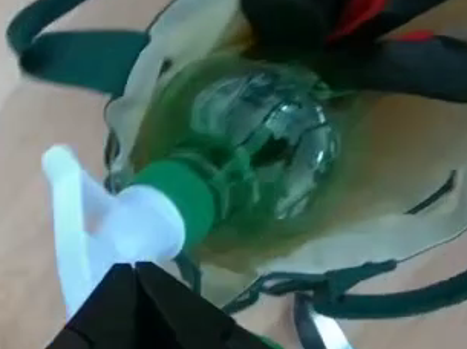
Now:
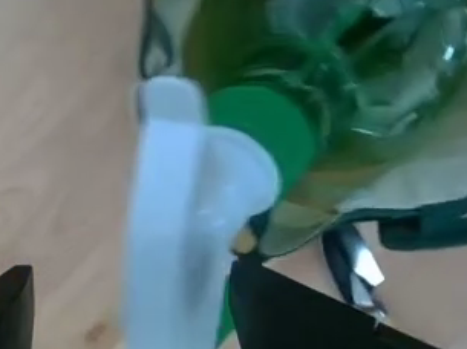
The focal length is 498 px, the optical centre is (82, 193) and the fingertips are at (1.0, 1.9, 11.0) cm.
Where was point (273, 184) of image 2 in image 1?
[179, 228]
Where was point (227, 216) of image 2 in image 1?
[138, 249]
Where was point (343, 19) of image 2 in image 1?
[243, 128]
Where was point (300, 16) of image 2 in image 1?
[211, 126]
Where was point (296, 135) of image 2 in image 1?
[199, 198]
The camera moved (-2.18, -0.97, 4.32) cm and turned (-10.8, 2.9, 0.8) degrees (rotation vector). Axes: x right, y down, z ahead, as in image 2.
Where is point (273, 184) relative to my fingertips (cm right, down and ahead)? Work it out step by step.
Same point in image 1: (179, 228)
Lens distortion: small
With the camera's turn undone = (179, 228) rotated by (10.8, -2.9, -0.8) degrees = (153, 133)
Disparity in x = 153 - 273 = -120 px
Pixels from centre = 153 - 82 = 71 px
Depth = (focal length · move right - pixels from centre · move ahead) / disparity = (498 · (-2.18) - 71 · 4.32) / (-120) = (-1085.64 - 306.72) / (-120) = -1392.36 / (-120) = 11.6 cm
Right of the camera = (x - centre x) · depth / focal length = (273 - 82) · 11.6 / 498 = 4.4 cm
Down from the camera = (y - centre y) · depth / focal length = (184 - 193) · 11.6 / 498 = -0.2 cm
Offset = (right, down, depth) - fingertips = (4.4, -0.2, 11.6) - (1.0, 1.9, 11.0) = (3.4, -2.1, 0.6) cm
If I closed now, would that point be between the fingertips? maybe
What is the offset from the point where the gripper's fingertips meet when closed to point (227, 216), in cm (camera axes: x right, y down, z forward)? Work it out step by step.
Same point in image 1: (138, 249)
Lens distortion: small
With the camera's turn undone = (138, 249) rotated by (10.8, -2.9, -0.8) degrees = (113, 154)
Disparity in x = 113 - 227 = -114 px
Pixels from centre = 113 - 82 = 31 px
Depth = (focal length · move right - pixels from centre · move ahead) / disparity = (498 · (-2.18) - 31 · 4.32) / (-114) = (-1085.64 - 133.92) / (-114) = -1219.56 / (-114) = 10.7 cm
Right of the camera = (x - centre x) · depth / focal length = (227 - 82) · 10.7 / 498 = 3.1 cm
Down from the camera = (y - centre y) · depth / focal length = (216 - 193) · 10.7 / 498 = 0.5 cm
Offset = (right, down, depth) - fingertips = (3.1, 0.5, 10.7) - (1.0, 1.9, 11.0) = (2.1, -1.4, -0.3) cm
If I closed now, would that point be between the fingertips? maybe
